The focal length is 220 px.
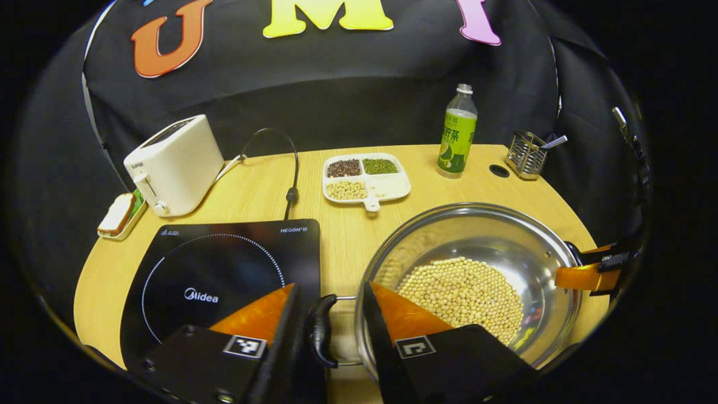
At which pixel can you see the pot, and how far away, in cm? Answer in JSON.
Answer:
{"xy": [502, 232], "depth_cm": 22.0}

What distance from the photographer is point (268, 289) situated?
0.18 m

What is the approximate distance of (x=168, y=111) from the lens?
382 millimetres

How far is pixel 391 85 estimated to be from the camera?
1.572ft

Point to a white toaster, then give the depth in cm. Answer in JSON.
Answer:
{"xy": [173, 165], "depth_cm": 25.5}

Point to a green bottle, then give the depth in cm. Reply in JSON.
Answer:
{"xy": [458, 134], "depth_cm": 32.8}

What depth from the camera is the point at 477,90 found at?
1.681 feet

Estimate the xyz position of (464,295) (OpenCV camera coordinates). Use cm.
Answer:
(11.5, 11.3, 19.2)

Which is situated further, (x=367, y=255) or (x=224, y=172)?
(x=224, y=172)

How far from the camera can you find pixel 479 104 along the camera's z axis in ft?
1.78

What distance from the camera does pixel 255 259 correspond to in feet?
0.67

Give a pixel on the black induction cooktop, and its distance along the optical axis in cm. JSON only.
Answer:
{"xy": [224, 273], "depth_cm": 18.4}

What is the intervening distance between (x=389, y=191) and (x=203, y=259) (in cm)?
29.2

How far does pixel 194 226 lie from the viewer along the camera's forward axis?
23.4 cm

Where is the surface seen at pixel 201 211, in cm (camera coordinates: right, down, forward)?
(-28.7, 2.3, 32.3)

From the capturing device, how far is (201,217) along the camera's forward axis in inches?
12.20

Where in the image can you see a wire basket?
(526, 154)

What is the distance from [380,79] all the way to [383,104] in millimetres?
78

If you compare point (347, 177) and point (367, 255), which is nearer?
point (367, 255)

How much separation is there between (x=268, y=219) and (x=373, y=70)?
1.519 feet

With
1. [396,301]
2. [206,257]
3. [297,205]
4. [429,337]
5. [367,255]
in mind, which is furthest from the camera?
[297,205]
